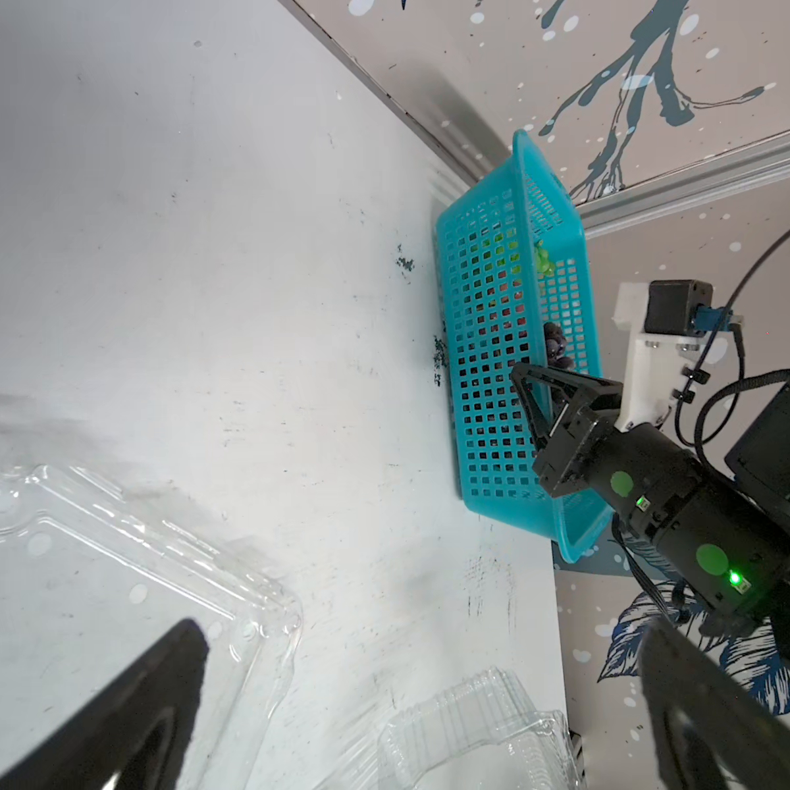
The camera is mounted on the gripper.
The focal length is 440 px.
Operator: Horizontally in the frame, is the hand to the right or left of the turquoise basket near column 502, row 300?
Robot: Left
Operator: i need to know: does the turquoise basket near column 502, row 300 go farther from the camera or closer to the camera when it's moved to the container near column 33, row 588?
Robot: Closer
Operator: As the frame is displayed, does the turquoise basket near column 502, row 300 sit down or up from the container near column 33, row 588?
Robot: Up
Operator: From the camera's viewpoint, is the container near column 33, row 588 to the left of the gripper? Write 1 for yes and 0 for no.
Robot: 1
